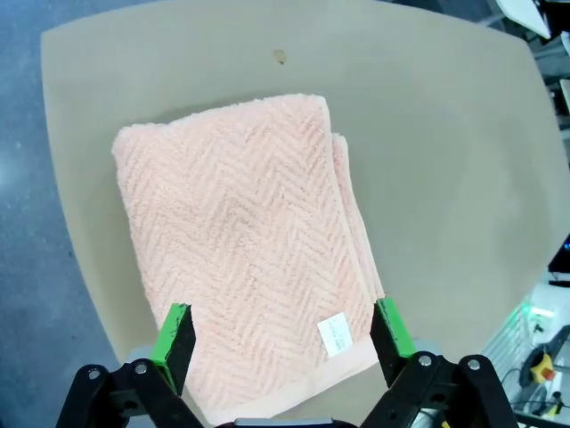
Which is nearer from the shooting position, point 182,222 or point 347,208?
point 182,222

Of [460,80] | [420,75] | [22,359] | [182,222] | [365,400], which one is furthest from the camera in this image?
[22,359]

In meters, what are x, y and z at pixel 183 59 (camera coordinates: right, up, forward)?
(-0.102, 0.163, 0.289)

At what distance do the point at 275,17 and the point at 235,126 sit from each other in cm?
18.7

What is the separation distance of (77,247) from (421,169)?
1.358ft

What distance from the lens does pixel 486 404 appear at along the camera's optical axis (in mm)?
68

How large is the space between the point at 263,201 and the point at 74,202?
17.0 cm

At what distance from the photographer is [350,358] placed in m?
0.286

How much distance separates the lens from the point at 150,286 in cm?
23.1

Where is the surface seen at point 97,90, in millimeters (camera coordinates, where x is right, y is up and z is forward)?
(-178, 123, 254)

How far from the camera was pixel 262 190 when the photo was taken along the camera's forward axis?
260mm

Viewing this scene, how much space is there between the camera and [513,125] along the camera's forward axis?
54.9 centimetres

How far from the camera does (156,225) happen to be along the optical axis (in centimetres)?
23.1

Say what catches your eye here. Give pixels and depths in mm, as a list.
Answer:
- folded towel (245, 249): 255 mm
- unreadable white label (335, 337): 280 mm

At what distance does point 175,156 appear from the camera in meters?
0.234

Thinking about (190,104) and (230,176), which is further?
(190,104)

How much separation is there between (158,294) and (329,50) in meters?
0.334

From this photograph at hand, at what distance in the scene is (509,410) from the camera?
6.3 centimetres
